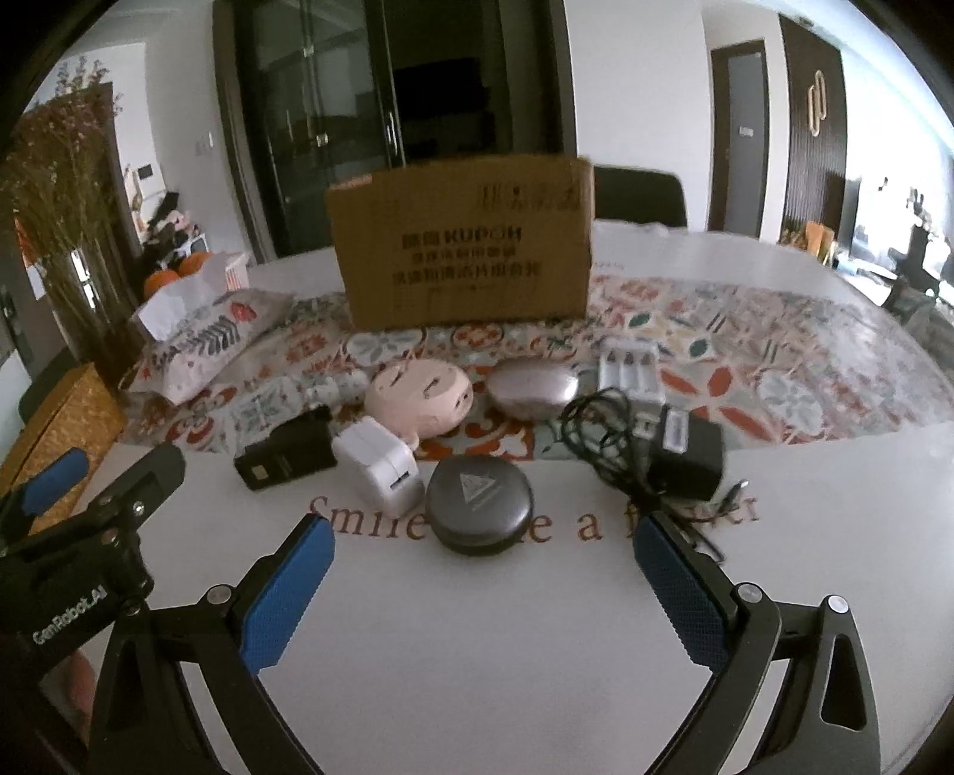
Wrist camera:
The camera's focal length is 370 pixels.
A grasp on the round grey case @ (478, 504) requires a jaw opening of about 5.1 cm.
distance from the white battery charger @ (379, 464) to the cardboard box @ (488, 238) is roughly 20.4 cm
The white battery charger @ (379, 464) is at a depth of 16.9 cm.
